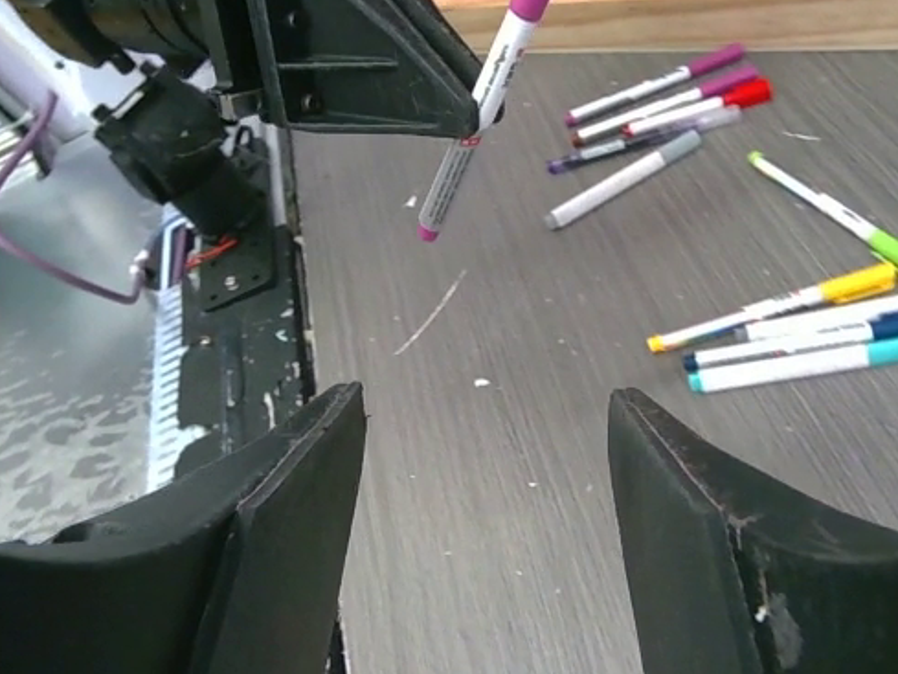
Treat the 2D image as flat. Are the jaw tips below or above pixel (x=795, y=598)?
above
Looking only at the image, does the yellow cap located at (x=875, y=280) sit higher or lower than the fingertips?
higher
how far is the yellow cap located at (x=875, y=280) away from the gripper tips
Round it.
around 0.33 m
